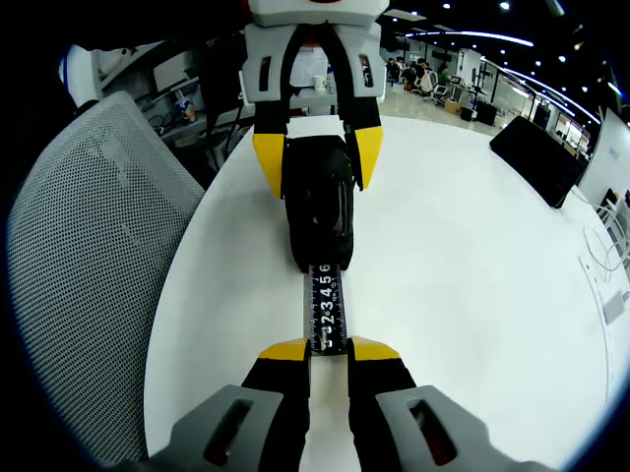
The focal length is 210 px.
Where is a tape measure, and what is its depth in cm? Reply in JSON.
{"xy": [329, 333], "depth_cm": 12.1}
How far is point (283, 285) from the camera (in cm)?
15.5
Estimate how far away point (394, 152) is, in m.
0.29
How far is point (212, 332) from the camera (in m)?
0.13
